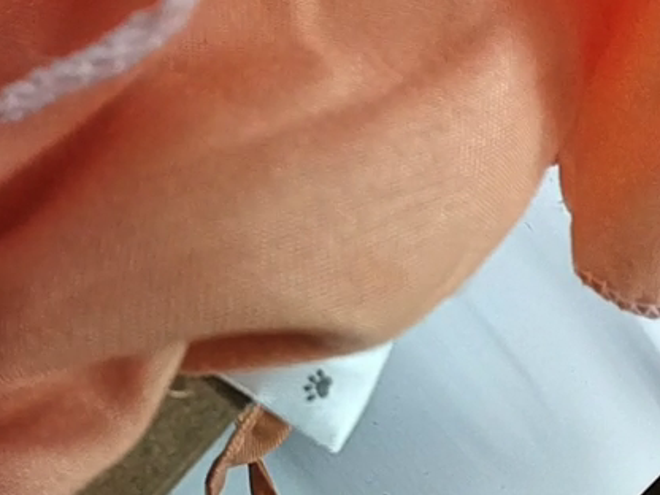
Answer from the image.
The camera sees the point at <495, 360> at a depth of two hundred sixty millimetres.
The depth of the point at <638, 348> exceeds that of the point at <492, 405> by one hundred forty-four millimetres.
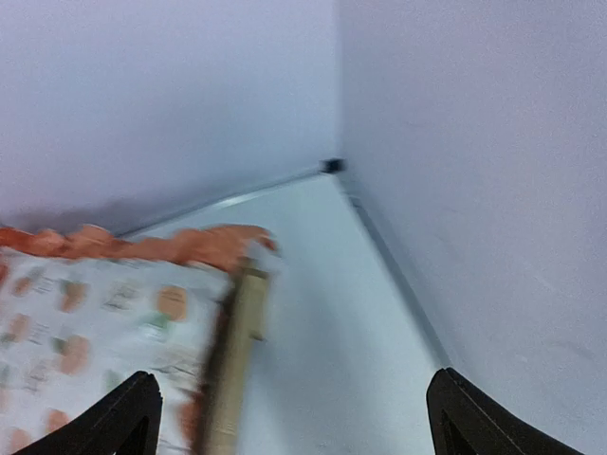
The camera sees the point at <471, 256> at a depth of three hundred one millimetres.
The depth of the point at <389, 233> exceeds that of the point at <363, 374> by one hundred twenty-one millimetres.
